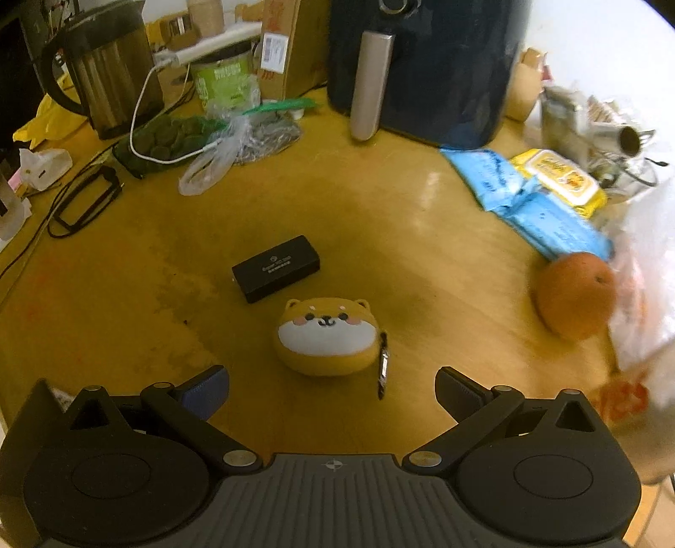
Longest side of the black box at pixel (275, 268) — how long? A rough figure will do. Tell me briefly.
Answer: Probably 69 mm.
The yellow wooden desk at pixel (422, 236) — depth? A rough figure will do. Tell me briefly.
Answer: The camera is 292 mm from the yellow wooden desk at pixel (422, 236).
